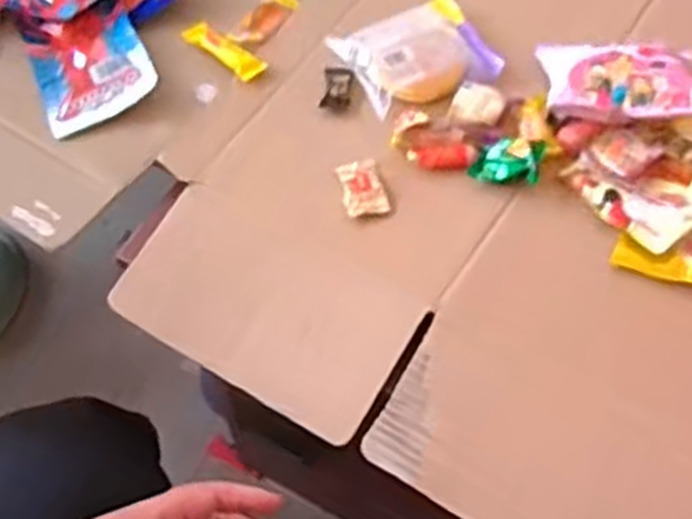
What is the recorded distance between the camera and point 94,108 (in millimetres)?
730

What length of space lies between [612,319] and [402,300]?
0.142 metres

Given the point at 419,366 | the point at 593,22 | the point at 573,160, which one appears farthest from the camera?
the point at 593,22

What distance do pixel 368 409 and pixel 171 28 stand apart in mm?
386

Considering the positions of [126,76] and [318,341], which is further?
[126,76]

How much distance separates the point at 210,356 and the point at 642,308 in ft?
0.988

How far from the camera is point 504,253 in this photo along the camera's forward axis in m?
0.642

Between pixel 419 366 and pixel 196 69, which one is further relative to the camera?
pixel 196 69

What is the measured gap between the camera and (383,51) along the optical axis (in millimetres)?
731

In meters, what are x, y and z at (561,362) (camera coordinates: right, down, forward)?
(0.143, 0.069, 0.601)

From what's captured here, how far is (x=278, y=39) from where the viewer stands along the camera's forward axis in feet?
2.517

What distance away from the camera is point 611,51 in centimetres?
69.5

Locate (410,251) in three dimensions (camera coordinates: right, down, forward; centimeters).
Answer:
(4.7, -0.5, 65.1)

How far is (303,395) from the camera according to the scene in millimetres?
613

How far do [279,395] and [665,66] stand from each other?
37.3 cm

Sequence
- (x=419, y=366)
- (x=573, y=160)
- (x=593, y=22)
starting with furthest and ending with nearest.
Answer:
(x=593, y=22), (x=573, y=160), (x=419, y=366)

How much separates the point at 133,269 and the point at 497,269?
0.879ft

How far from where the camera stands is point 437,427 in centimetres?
59.3

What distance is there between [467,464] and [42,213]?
1.223 feet

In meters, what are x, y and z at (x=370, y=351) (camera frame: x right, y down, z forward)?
(0.017, 0.064, 0.619)

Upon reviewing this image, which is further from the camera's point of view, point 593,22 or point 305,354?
point 593,22

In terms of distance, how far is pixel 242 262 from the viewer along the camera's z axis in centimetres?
66.3

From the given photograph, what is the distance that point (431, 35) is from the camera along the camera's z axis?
2.410 feet
